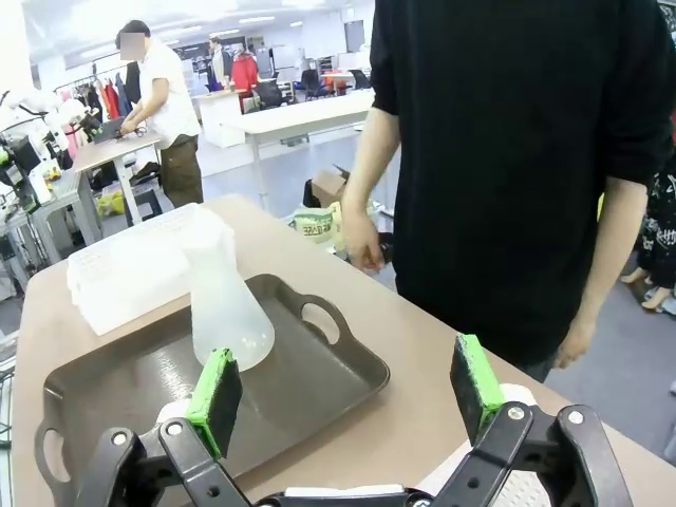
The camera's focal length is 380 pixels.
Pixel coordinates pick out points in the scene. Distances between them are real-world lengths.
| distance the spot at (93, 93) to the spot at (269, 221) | 336.4 cm |
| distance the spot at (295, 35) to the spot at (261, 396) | 676.6 cm |
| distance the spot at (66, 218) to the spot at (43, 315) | 232.1 cm |
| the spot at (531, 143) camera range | 36.3 cm |
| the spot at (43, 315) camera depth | 57.2 cm |
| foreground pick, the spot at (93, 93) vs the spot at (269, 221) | The spot at (269, 221) |
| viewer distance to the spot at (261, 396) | 40.5 cm |
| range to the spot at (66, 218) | 232.1 cm |
